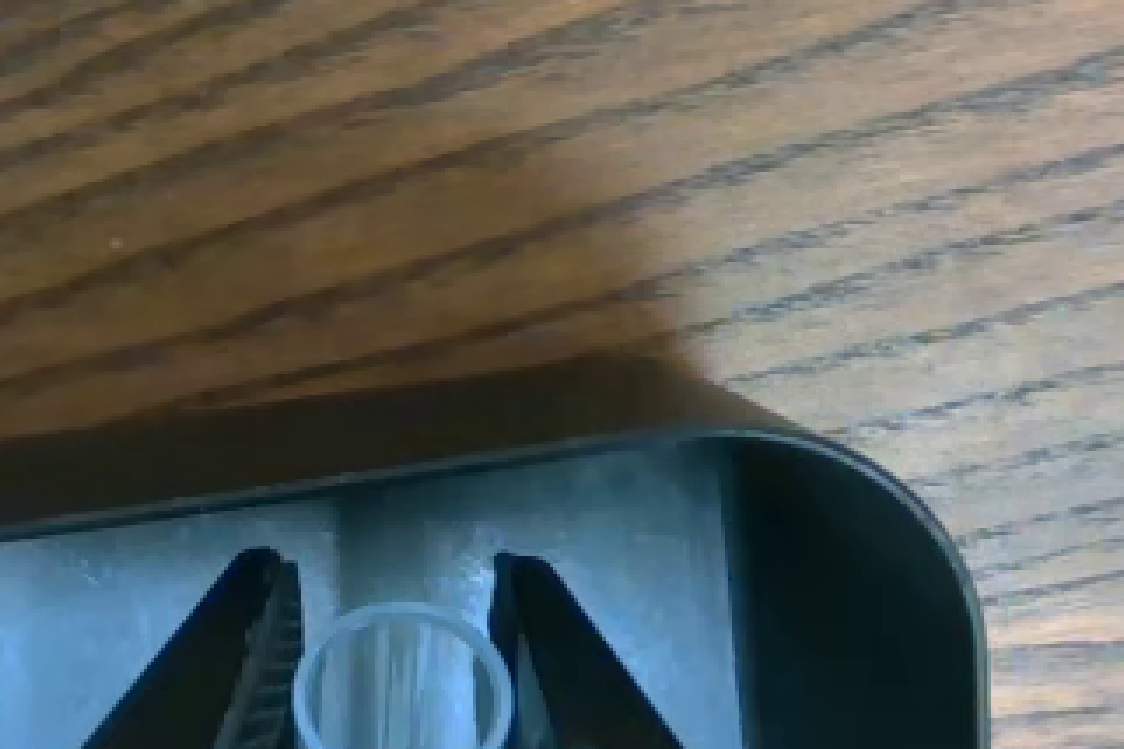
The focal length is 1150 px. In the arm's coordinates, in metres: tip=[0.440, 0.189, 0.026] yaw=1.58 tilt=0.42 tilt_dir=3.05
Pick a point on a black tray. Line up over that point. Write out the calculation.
Black tray: pixel (859, 652)
Going straight down, the gripper lands at: (410, 460)
Gap right in the image ≈ 0.045 m
Gap up in the image ≈ -0.012 m
Image right, in the arm's axes = (cos(yaw), sin(yaw)) = (cos(1.58), sin(1.58)) = (-0.009, 1.000)
Image up, in the arm's axes = (-sin(yaw), cos(yaw)) = (-1.000, -0.009)
Move = gap right × image right + gap up × image up = 0.045 × (-0.009, 1.000) + (-0.012) × (-1.000, -0.009) = (0.012, 0.045) m
Target = tip + move = (0.440, 0.189) + (0.012, 0.045) = (0.452, 0.234) m
Length of the move = √(0.012² + 0.045²) = 0.047 m
Lined up before the move (within 0.02 m)? 0.047 ≥ 0.02, so no
